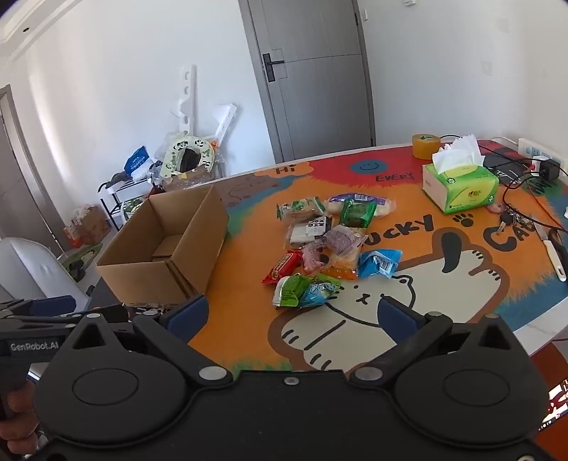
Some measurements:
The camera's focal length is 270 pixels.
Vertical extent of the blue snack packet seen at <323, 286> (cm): 2.7
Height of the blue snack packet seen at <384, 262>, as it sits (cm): 3.4
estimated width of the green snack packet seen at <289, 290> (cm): 3.5
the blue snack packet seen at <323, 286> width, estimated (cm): 2.8
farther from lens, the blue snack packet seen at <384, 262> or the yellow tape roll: yellow tape roll
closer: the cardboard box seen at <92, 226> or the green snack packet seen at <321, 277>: green snack packet
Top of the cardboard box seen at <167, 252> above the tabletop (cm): 10.2
